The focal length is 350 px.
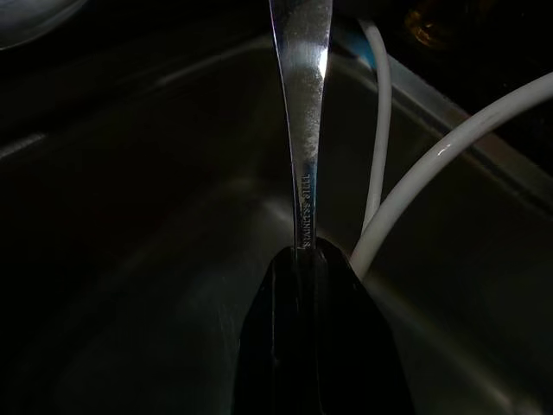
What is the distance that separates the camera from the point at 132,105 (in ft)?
0.635

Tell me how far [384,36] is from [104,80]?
8.43 inches

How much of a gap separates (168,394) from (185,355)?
0.031m

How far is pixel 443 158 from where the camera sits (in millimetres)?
141

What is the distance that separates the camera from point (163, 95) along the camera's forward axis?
0.208 m

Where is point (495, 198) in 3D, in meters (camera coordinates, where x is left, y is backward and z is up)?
(-0.173, -0.270, -0.001)

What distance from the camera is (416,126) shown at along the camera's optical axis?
10.90 inches

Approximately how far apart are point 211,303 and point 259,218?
102 millimetres

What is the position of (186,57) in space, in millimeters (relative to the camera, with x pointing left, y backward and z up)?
(54, -210, 84)

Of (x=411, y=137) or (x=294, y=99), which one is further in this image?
(x=411, y=137)

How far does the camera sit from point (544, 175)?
10.26 inches

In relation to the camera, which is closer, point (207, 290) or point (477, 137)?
point (477, 137)

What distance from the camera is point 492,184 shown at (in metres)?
0.268

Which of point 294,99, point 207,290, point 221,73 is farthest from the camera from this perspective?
point 207,290

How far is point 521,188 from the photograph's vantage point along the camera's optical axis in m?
0.263

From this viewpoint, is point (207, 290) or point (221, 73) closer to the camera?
point (221, 73)

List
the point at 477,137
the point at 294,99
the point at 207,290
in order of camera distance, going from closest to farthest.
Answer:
the point at 294,99
the point at 477,137
the point at 207,290

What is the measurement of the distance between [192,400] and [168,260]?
11.8cm

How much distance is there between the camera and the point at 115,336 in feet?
0.906

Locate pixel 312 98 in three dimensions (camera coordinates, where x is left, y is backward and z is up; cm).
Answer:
(-1.0, -9.2, 2.6)

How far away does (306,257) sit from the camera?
90 mm

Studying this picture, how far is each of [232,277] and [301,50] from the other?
0.277 metres

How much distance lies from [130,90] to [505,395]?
16.88 inches
